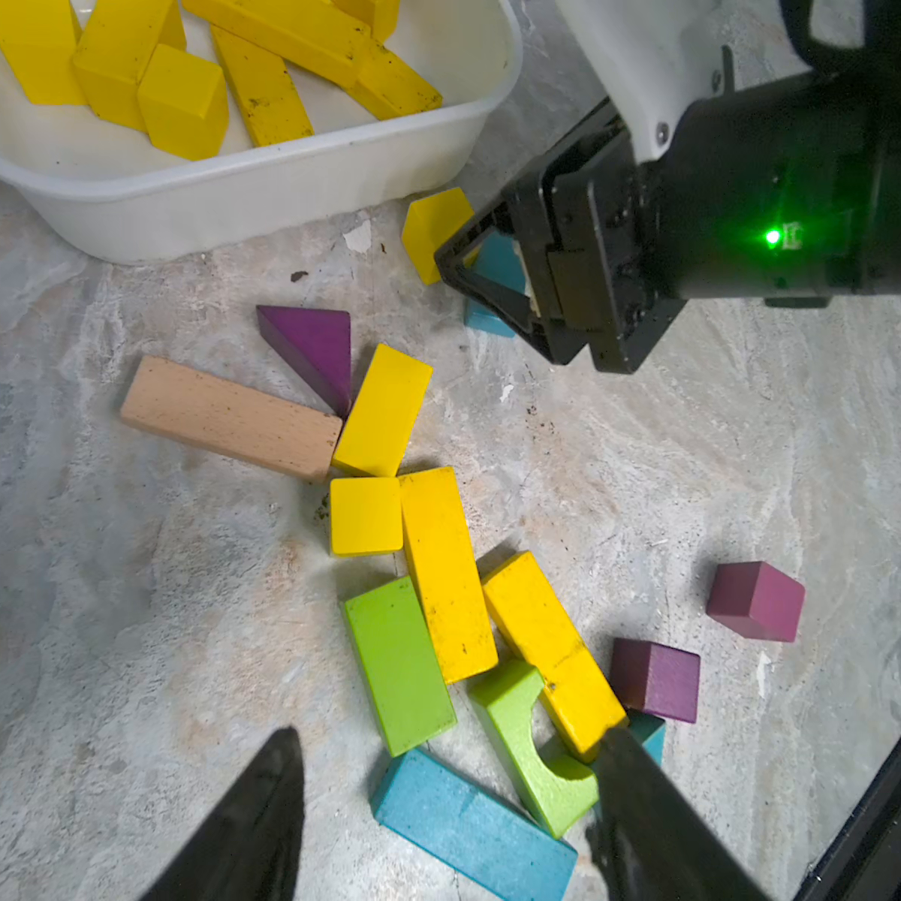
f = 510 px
Q1. Assuming the lens faces north, is the yellow cube at (25, 42) west or east of the yellow bar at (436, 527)?
A1. west

Q2. If you scatter-plot the objects' pixel coordinates on matplotlib's default y-up axes without inverting them, which of the yellow bar or the yellow cube at (25, 42) is plotted higher?
A2. the yellow bar

Q3. If the gripper were lined up over the yellow bar but meant to reach the yellow cube at (25, 42), which way should it shift in the image, right or left?
A3. left

